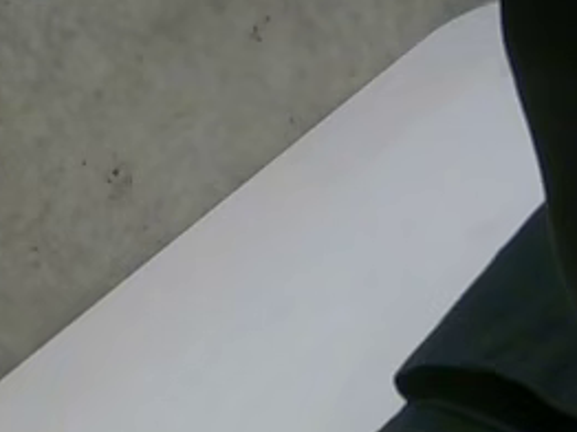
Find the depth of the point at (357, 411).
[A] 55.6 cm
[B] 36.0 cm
[B] 36.0 cm
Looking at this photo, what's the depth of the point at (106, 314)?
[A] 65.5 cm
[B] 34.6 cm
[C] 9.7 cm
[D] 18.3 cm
[A] 65.5 cm
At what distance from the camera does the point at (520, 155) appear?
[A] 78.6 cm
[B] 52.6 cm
[B] 52.6 cm
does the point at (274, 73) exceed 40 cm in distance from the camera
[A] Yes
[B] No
[A] Yes
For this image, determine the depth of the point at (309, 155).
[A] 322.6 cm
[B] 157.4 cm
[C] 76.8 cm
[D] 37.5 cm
[C] 76.8 cm
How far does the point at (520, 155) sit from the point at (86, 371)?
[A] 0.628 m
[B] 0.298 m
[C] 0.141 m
[B] 0.298 m
